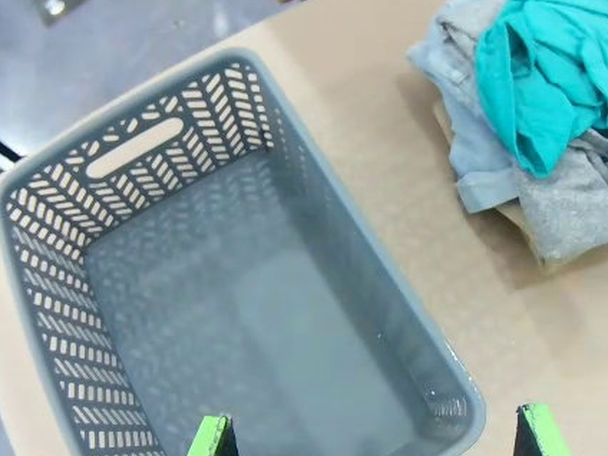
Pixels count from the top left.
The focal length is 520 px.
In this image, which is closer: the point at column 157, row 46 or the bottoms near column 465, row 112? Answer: The bottoms near column 465, row 112.
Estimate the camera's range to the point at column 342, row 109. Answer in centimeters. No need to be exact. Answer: 47 cm.
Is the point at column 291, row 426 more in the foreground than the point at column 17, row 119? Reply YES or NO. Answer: YES.
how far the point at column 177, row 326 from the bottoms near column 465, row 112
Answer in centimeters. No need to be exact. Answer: 29 cm.
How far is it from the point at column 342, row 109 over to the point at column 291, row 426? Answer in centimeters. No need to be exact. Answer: 28 cm.
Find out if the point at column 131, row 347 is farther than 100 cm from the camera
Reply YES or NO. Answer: NO.
